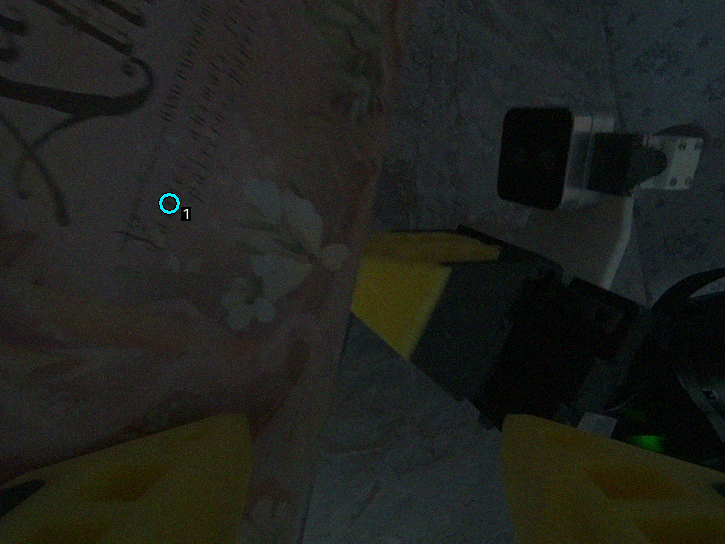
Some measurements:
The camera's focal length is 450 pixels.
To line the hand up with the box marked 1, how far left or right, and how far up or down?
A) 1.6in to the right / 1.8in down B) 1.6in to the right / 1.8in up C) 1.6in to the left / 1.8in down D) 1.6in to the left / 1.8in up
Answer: D
